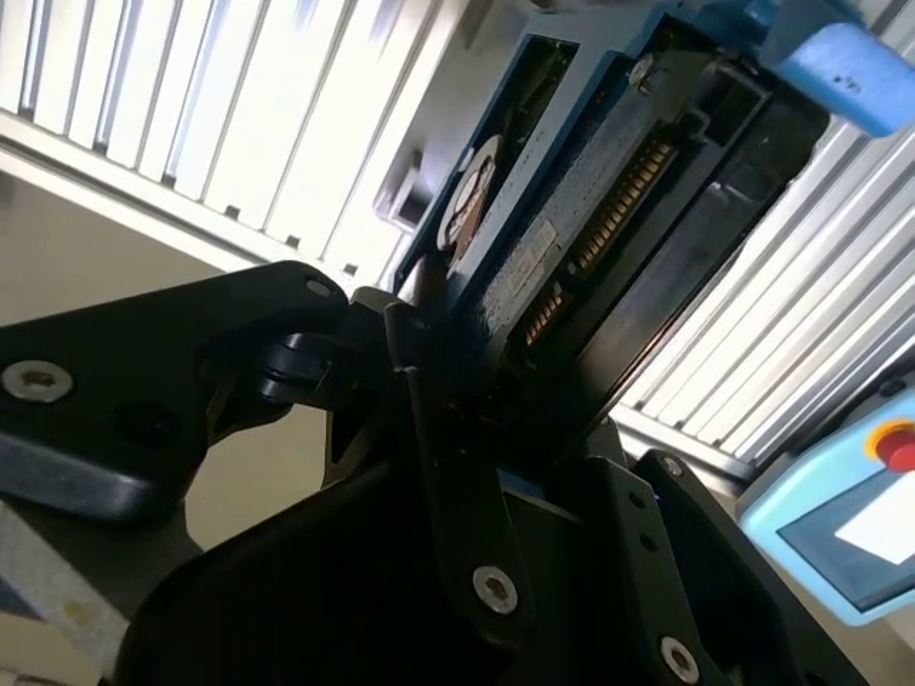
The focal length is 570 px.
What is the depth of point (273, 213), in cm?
35.2
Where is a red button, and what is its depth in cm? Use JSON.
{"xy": [897, 446], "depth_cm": 38.0}
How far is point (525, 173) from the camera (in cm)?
13.2
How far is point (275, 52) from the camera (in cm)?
30.6
